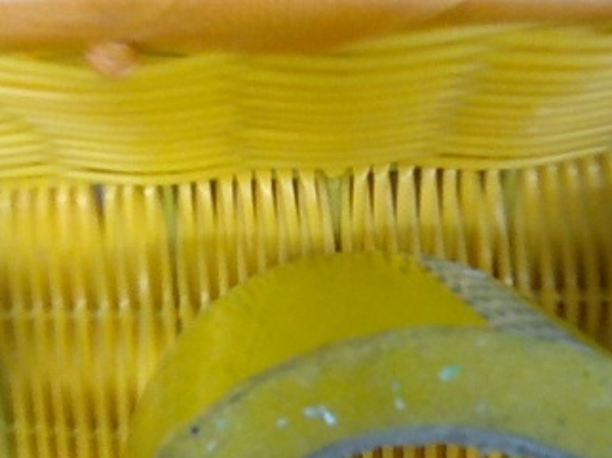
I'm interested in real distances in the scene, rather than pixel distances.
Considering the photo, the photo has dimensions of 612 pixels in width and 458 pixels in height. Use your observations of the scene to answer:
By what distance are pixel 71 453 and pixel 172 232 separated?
0.066 meters

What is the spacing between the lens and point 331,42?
12.7cm

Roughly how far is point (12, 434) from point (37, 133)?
0.084 meters

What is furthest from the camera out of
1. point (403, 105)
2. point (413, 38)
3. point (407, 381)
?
point (403, 105)

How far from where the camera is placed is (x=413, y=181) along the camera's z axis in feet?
0.621

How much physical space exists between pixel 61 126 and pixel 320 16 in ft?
0.202

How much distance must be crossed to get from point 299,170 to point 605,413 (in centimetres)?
9.5

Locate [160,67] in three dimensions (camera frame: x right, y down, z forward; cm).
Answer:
(-2.6, -2.8, 12.9)

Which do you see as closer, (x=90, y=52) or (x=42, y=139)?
(x=90, y=52)

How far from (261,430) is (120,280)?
0.294 ft

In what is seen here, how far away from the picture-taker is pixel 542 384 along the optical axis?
107 mm

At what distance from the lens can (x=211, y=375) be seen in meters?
0.117

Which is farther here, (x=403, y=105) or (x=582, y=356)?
(x=403, y=105)

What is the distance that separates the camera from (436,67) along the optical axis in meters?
0.139

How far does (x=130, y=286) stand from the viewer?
0.184 m

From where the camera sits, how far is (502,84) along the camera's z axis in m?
0.146

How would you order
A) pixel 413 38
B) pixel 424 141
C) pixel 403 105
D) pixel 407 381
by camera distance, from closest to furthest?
pixel 407 381 < pixel 413 38 < pixel 403 105 < pixel 424 141

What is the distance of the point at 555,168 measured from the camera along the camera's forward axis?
191 mm

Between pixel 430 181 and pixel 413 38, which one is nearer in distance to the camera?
pixel 413 38

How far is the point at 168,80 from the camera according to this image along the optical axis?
5.24 inches

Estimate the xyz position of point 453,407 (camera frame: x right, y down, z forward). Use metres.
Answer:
(0.021, 0.025, 0.107)

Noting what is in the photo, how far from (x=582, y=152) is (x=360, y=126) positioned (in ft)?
0.199

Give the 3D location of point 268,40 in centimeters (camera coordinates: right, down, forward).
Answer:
(-0.7, -3.2, 12.5)
